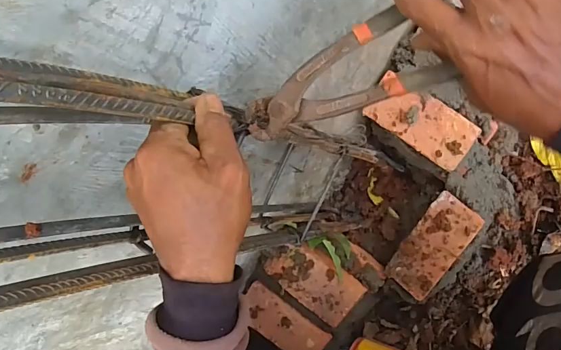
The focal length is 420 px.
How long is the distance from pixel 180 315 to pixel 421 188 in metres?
0.55

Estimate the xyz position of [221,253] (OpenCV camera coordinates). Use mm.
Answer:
(-34, 44, 234)

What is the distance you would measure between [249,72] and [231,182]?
0.18 metres

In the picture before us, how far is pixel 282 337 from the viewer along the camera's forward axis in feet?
2.15

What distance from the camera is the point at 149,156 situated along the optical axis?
233 mm

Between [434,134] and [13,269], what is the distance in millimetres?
529

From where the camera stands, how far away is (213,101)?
0.897 ft

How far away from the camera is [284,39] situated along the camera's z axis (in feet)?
1.29

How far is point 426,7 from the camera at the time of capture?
0.652 feet

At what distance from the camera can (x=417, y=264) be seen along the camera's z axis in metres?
0.59

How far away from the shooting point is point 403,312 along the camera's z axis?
0.70 metres

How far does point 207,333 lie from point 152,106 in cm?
13.5

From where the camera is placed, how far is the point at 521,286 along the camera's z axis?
309 millimetres

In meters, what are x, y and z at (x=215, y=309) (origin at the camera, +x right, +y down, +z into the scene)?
(-0.039, 0.076, 0.232)

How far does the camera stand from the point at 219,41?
1.093 ft

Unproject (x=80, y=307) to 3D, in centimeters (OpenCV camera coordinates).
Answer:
(-21.2, 12.7, 38.4)
